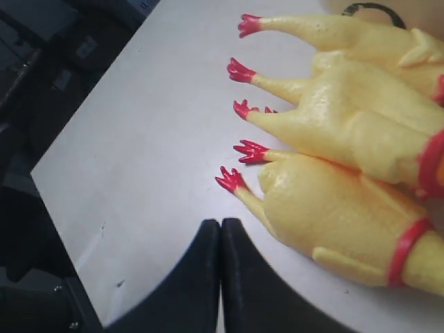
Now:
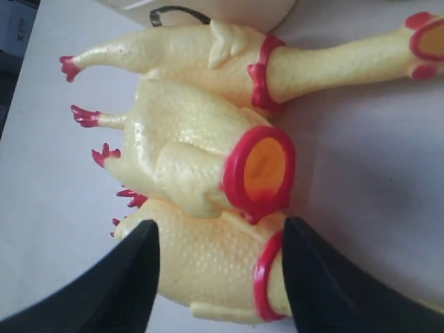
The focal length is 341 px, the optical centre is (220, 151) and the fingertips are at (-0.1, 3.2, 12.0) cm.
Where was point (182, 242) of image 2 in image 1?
[329, 196]
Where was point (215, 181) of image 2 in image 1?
[415, 151]
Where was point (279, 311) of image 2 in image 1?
[409, 278]
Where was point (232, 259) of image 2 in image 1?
[378, 224]
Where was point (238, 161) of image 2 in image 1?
[443, 142]
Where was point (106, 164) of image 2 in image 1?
[248, 116]
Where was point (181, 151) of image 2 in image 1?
[380, 120]
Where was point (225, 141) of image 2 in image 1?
[429, 123]
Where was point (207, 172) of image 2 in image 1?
[409, 142]
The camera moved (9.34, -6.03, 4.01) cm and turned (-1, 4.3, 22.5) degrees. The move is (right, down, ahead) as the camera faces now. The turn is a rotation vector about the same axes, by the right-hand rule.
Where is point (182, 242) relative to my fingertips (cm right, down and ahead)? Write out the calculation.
Match in image 1: (329, 196)
Lens distortion: small
With the camera's turn undone = (329, 196) rotated by (1, -4.3, -22.5) degrees = (309, 150)
Disparity in x = 309 - 182 = 127 px
Pixels from centre = 309 - 220 = 89 px
Depth = (focal length * move right - pixels from centre * move ahead) / disparity = (341 * 9.34 - 89 * 4.01) / 127 = (3184.94 - 356.89) / 127 = 2828.05 / 127 = 22.3 cm
Right of the camera = (x - centre x) * depth / focal length = (182 - 220) * 22.3 / 341 = -2.5 cm
Down from the camera = (y - centre y) * depth / focal length = (242 - 151) * 22.3 / 341 = 6.0 cm
From the fingertips = (right, down, depth) - fingertips = (-2.5, 6.0, 22.3) - (-0.1, 3.2, 12.0) = (-2.4, 2.8, 10.3) cm
Between the fingers? no
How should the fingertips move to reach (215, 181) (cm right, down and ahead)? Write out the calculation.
Match in image 1: (415, 151)
Lens distortion: small
With the camera's turn undone = (415, 151) rotated by (1, -4.3, -22.5) degrees = (368, 78)
Disparity in x = 368 - 215 = 153 px
Pixels from centre = 368 - 220 = 148 px
Depth = (focal length * move right - pixels from centre * move ahead) / disparity = (341 * 9.34 - 148 * 4.01) / 153 = (3184.94 - 593.48) / 153 = 2591.46 / 153 = 16.9 cm
Right of the camera = (x - centre x) * depth / focal length = (215 - 220) * 16.9 / 341 = -0.2 cm
Down from the camera = (y - centre y) * depth / focal length = (181 - 151) * 16.9 / 341 = 1.5 cm
From the fingertips = (right, down, depth) - fingertips = (-0.2, 1.5, 16.9) - (-0.1, 3.2, 12.0) = (-0.1, -1.7, 4.9) cm
Between the fingers? no
